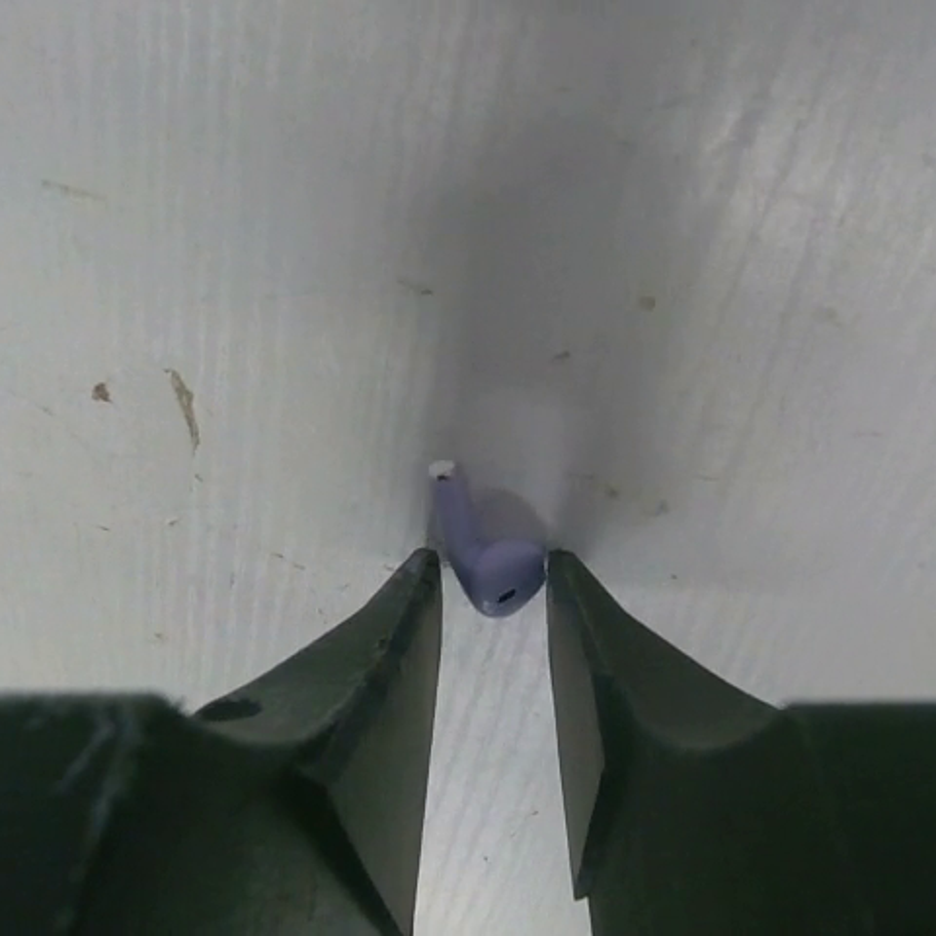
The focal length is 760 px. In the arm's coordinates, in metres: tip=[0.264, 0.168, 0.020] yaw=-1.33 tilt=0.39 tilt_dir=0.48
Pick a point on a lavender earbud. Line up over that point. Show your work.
Lavender earbud: at (502, 574)
Spot straight below the gripper: (494, 563)
Gap right in the picture ≈ 0.002 m
Gap up in the picture ≈ -0.001 m
Picture right, in the arm's axes = (cos(yaw), sin(yaw)) = (cos(-1.33), sin(-1.33)) = (0.238, -0.971)
Picture up, in the arm's axes = (-sin(yaw), cos(yaw)) = (0.971, 0.238)
Move = gap right · picture right + gap up · picture up = 0.002 · (0.238, -0.971) + (-0.001) · (0.971, 0.238) = (0.000, -0.002) m
Goal = tip + move = (0.264, 0.168) + (0.000, -0.002) = (0.264, 0.166) m
Length of the move = √(0.000² + (-0.002)²) = 0.002 m
Lined up to begin with (within 0.02 m)? 0.002 < 0.02, so yes
